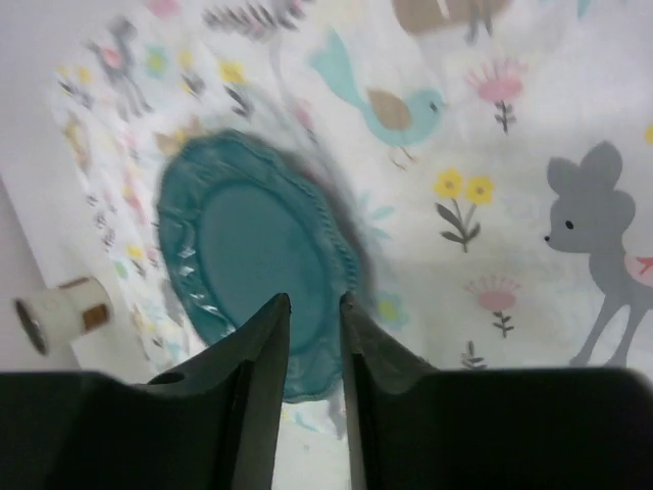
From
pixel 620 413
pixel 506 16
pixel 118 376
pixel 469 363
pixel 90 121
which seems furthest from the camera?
pixel 118 376

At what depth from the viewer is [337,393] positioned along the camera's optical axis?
0.301 m

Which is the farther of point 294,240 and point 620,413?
point 294,240

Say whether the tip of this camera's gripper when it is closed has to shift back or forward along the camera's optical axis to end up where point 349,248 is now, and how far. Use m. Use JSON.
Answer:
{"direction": "forward", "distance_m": 0.081}

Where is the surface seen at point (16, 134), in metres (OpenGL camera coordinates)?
(-0.406, 0.148, -0.519)

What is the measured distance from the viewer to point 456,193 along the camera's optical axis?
0.640ft

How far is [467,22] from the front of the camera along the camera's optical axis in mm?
169

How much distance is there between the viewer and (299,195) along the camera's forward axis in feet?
0.781

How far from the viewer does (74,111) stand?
15.80 inches

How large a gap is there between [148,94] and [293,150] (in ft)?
0.505

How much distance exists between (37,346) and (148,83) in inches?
14.47

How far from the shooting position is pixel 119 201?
0.407m

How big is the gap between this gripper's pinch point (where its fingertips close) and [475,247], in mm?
94

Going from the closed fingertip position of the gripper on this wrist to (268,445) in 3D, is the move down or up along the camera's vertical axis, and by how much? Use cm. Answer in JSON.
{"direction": "down", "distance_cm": 3.2}

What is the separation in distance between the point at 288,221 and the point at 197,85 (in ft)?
0.385

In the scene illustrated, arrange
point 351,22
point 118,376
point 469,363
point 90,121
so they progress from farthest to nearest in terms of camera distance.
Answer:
point 118,376, point 90,121, point 469,363, point 351,22

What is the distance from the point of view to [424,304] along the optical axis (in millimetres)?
227

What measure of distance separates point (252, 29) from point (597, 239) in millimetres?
213

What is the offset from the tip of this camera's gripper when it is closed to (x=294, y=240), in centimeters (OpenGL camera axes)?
(-1.7, 2.4, -11.9)

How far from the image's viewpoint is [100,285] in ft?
1.688

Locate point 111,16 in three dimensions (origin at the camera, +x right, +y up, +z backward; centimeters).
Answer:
(-17.1, 18.3, -31.5)

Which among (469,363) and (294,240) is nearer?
(469,363)

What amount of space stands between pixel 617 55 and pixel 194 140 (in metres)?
0.236

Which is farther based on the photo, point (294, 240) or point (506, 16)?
point (294, 240)

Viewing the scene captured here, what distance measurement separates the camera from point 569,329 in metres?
0.185

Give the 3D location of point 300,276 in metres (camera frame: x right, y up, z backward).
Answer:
(-0.019, -0.019, -0.276)

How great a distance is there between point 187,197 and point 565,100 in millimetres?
254
